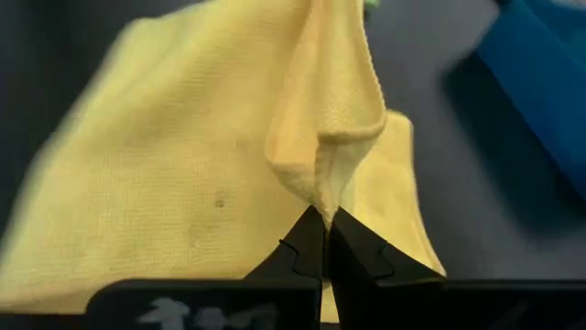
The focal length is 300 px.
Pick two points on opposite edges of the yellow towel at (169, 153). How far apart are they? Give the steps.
Actual size ≈ 24.8 cm
Edge pixels: (31, 169), (410, 126)
Size in the image = √((410 - 31)² + (169 - 126)²) = 381 px
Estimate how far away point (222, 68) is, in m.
0.17
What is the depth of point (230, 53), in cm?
16.7
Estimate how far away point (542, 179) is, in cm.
27.7
